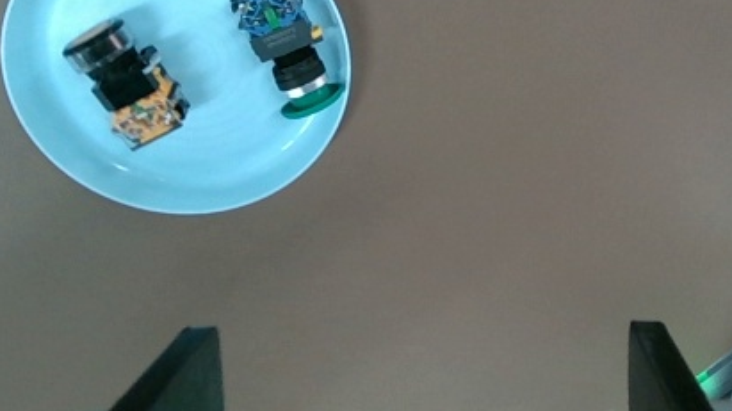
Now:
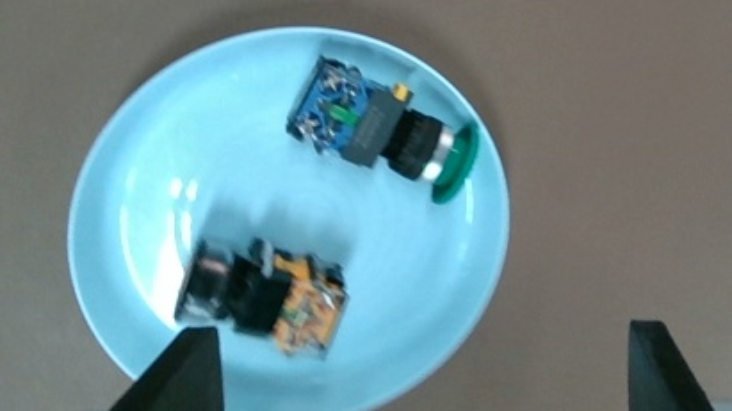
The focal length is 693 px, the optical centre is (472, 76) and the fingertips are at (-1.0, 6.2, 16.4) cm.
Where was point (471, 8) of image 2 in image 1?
[398, 17]
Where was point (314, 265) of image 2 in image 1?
[175, 91]
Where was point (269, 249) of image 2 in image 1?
[157, 60]
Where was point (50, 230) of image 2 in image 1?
out of view
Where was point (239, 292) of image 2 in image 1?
[118, 70]
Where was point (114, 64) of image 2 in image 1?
out of view
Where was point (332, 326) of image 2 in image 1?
[155, 135]
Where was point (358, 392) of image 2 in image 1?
[134, 191]
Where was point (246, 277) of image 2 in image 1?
[130, 65]
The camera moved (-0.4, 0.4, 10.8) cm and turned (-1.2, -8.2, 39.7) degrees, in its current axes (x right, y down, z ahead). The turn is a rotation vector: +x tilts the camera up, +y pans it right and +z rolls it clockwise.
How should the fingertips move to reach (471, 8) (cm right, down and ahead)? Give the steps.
In image 1: (398, 17)
Lens distortion: small
With the camera's turn undone = (398, 17) rotated by (1.2, 8.2, -39.7) degrees = (464, 32)
Shift in y = 32 - 8 = 24 px
Pixels from centre = 32 - 76 = -44 px
Depth = (focal length * move down - pixels from centre * move ahead) / shift = (693 * 0.4 - (-44) * 10.8) / 24 = (277.2 - (-475.2)) / 24 = 752.4 / 24 = 31.3 cm
Right of the camera = (x - centre x) * depth / focal length = (471 - 472) * 31.3 / 693 = 0.0 cm
Down from the camera = (y - centre y) * depth / focal length = (8 - 76) * 31.3 / 693 = -3.1 cm
From the fingertips = (right, down, depth) - fingertips = (0.0, -3.1, 31.3) - (-1.0, 6.2, 16.4) = (1.0, -9.3, 14.9) cm
If I closed now, would that point be between the fingertips? no
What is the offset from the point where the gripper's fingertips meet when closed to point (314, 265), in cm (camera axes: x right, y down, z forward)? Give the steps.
In image 1: (175, 91)
Lens distortion: small
With the camera's turn undone = (175, 91) rotated by (1.2, 8.2, -39.7) degrees = (348, 223)
Shift in y = 223 - 265 = -42 px
Pixels from centre = 223 - 76 = 147 px
Depth = (focal length * move down - pixels from centre * move ahead) / shift = (693 * 0.4 - 147 * 10.8) / (-42) = (277.2 - 1587.6) / (-42) = -1310.4 / (-42) = 31.2 cm
Right of the camera = (x - centre x) * depth / focal length = (314 - 472) * 31.2 / 693 = -7.1 cm
Down from the camera = (y - centre y) * depth / focal length = (265 - 76) * 31.2 / 693 = 8.5 cm
From the fingertips = (right, down, depth) - fingertips = (-7.1, 8.5, 31.2) - (-1.0, 6.2, 16.4) = (-6.1, 2.3, 14.8) cm
If I closed now, would that point be between the fingertips? no
